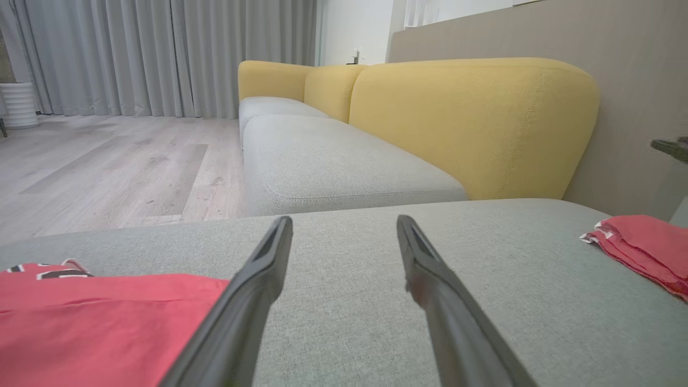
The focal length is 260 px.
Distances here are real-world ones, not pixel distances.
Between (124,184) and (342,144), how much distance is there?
3.769ft

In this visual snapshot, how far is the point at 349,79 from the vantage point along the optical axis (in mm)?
1548

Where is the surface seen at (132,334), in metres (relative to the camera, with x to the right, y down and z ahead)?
(-0.124, 0.075, 0.147)

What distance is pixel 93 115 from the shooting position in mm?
2614

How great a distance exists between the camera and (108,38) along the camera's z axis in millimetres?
2477

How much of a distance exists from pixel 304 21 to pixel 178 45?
142.4 centimetres

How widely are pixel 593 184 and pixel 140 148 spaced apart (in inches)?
94.31

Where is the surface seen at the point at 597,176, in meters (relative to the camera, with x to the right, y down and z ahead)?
(0.719, -0.081, 0.715)

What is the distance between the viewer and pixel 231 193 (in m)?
1.267

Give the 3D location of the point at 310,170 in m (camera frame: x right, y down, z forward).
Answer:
(-0.079, -0.081, 0.616)

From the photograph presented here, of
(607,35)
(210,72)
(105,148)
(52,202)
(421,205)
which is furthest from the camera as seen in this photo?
(210,72)

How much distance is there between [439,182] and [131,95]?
3.438 meters

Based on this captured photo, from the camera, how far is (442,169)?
854mm

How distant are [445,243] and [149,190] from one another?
137.9cm

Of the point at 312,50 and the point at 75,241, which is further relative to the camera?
the point at 312,50

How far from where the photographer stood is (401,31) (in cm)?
155.0

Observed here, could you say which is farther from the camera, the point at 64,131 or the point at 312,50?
the point at 312,50

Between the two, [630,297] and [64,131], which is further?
[64,131]

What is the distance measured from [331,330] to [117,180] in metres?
1.574

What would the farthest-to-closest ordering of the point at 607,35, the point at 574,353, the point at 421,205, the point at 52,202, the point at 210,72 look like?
1. the point at 210,72
2. the point at 52,202
3. the point at 607,35
4. the point at 421,205
5. the point at 574,353

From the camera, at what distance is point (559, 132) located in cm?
64.3

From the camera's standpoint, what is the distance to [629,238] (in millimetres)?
355

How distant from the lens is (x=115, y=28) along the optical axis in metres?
2.447
